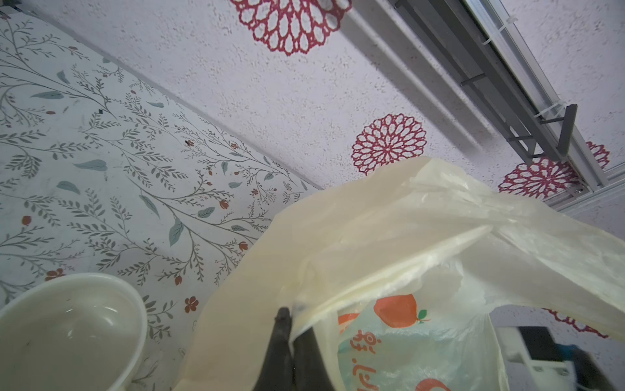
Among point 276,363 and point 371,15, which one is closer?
point 276,363

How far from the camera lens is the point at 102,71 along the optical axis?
1.218 feet

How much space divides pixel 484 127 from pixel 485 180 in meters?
0.15

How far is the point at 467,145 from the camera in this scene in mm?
496

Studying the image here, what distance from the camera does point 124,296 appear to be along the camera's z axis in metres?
0.17

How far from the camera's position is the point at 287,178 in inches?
19.81

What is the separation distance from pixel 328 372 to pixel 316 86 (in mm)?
455

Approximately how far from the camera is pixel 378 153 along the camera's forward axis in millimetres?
534

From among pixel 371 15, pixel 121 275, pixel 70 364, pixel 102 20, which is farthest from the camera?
pixel 102 20

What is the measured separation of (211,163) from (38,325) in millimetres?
275

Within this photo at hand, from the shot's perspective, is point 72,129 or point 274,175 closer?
point 72,129

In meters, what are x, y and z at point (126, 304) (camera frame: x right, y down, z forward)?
(-0.144, 0.088, 0.186)

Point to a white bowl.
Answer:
(67, 322)

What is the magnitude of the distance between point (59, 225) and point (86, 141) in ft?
0.39

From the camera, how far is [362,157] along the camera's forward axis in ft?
1.79

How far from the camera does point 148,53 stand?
0.42 metres

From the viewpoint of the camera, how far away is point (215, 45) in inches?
15.89

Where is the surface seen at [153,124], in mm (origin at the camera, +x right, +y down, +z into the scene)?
(-243, -110, 372)
